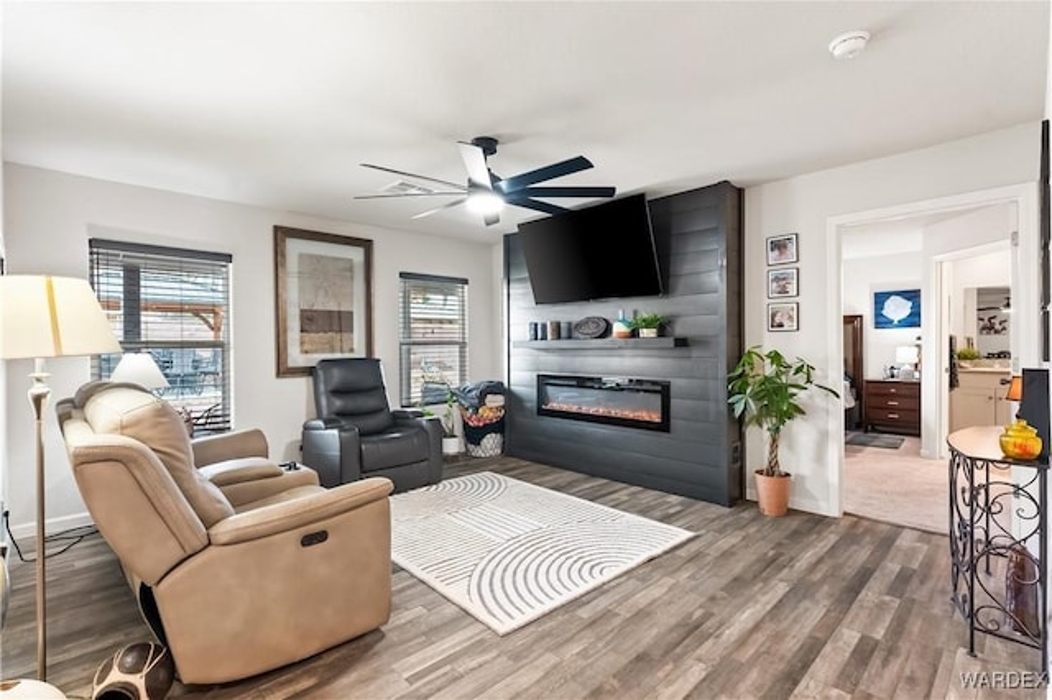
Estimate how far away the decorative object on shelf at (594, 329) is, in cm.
488.7
